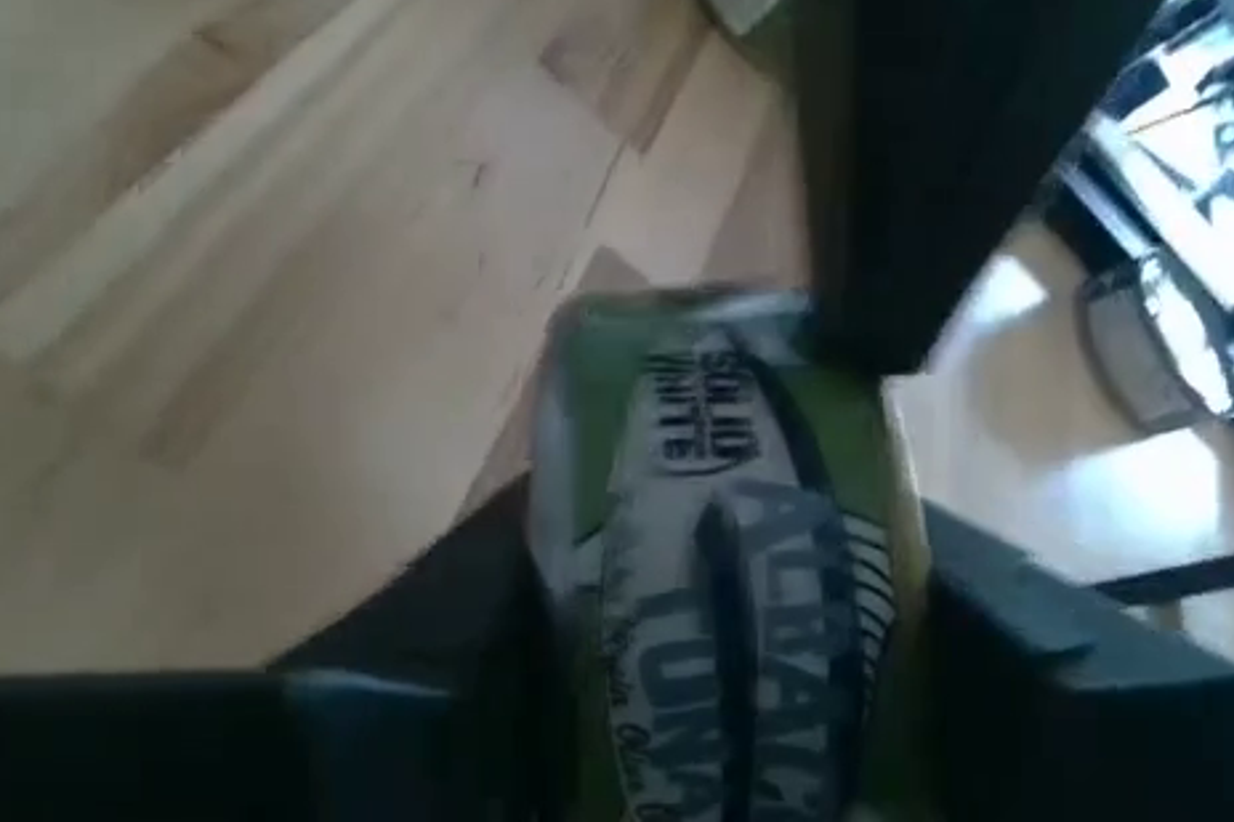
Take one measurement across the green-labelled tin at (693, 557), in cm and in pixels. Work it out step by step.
Actual size ~ 3.0 cm
Opposite edges: (539, 561), (890, 552)
Size in the image = sqrt((890 - 539)**2 + (561 - 552)**2) = 351 px
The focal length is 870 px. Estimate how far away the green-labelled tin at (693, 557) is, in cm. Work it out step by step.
Distance = focal length * actual size / size in the image = 870 * 3.0 / 351 = 7.4 cm
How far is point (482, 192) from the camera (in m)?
0.217
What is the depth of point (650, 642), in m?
0.070
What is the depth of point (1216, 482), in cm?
43.5
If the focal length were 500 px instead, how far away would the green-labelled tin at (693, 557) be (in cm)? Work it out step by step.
Distance = focal length * actual size / size in the image = 500 * 3.0 / 351 = 4.3 cm
